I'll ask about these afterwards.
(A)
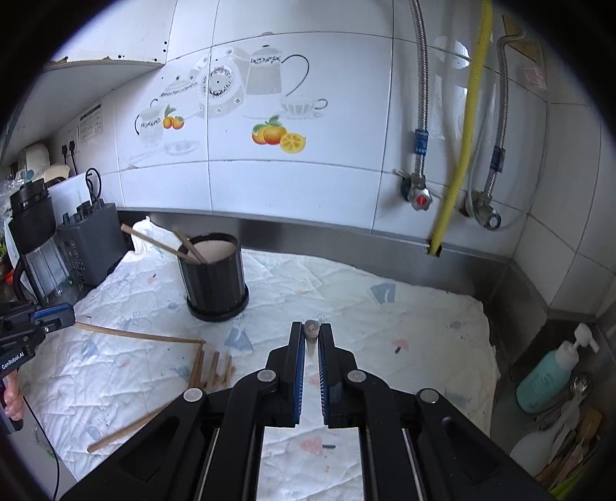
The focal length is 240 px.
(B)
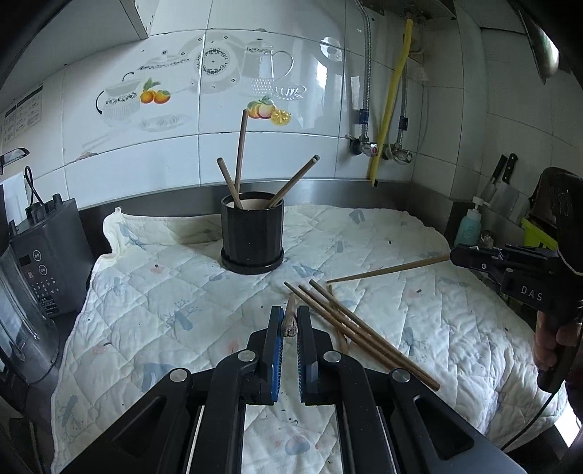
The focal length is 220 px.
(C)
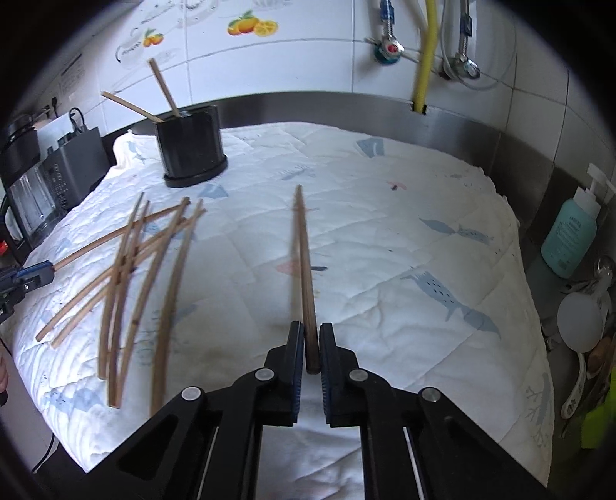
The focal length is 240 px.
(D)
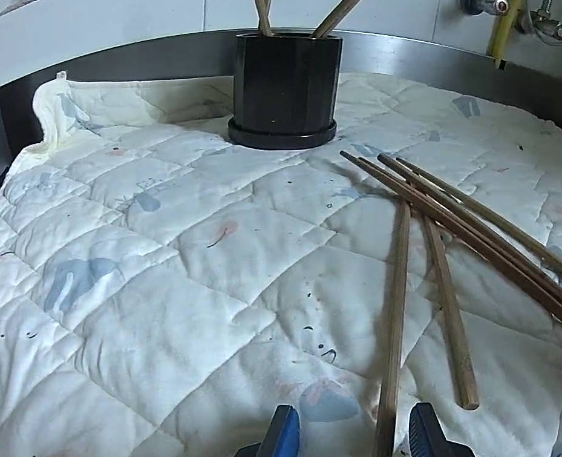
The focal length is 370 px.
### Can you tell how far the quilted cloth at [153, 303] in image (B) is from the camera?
27.9 centimetres

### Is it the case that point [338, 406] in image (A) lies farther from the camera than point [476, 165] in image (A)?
no

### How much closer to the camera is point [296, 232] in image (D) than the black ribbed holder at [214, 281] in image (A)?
9.8 centimetres

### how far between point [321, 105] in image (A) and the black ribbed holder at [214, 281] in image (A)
32.8 centimetres

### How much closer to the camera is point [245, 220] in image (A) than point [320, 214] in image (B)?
9.5 centimetres

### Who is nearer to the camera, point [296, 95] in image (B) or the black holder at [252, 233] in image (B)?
the black holder at [252, 233] in image (B)

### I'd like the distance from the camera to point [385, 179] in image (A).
37.0 centimetres

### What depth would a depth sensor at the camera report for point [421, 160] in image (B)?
61.2 centimetres

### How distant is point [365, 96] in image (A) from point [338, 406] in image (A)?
40.3 centimetres

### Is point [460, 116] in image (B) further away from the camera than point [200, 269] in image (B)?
yes

